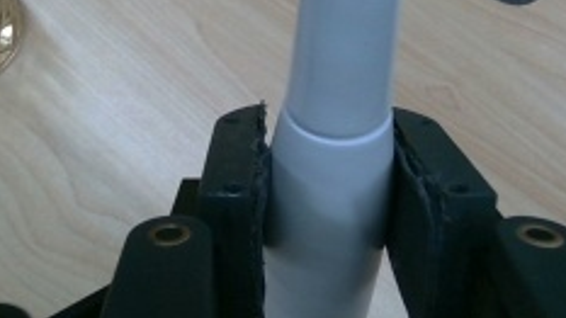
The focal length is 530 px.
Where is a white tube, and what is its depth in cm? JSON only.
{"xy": [331, 137], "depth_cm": 8.3}
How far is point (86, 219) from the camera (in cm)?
24.8
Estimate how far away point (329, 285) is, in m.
0.095
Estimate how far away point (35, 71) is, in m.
0.268
